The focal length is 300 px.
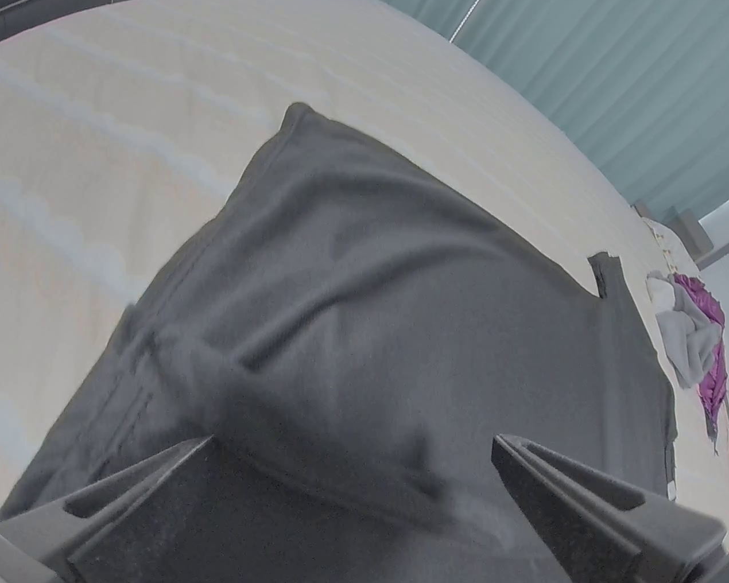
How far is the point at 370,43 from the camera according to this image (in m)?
0.422

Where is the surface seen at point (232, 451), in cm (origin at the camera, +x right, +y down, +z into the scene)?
(-4.9, 6.0, 9.7)

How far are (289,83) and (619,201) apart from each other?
4.118ft

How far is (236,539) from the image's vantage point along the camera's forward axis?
8.1 cm

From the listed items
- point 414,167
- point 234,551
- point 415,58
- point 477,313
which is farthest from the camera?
point 415,58

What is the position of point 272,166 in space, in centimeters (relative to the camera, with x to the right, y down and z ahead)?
(-5.5, -7.6, 16.9)

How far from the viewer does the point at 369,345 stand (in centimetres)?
14.2

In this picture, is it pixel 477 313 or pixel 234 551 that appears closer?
pixel 234 551

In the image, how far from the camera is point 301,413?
0.113 metres

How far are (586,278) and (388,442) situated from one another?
0.343m

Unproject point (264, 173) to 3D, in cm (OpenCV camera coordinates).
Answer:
(-5.9, -7.0, 16.5)

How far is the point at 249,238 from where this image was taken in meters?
0.139

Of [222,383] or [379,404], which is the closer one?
[222,383]

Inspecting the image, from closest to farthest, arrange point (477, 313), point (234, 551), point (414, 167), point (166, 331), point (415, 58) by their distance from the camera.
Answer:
point (234, 551) → point (166, 331) → point (477, 313) → point (414, 167) → point (415, 58)

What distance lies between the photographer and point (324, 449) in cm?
11.1

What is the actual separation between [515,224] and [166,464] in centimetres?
33.0

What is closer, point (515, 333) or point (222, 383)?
point (222, 383)

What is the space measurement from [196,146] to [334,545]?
22.2 centimetres

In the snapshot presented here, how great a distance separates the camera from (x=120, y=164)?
0.428 feet

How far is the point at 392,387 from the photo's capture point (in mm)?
138

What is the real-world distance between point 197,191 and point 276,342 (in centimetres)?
9.7

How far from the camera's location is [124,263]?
11.0 cm

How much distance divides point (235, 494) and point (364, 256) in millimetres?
129
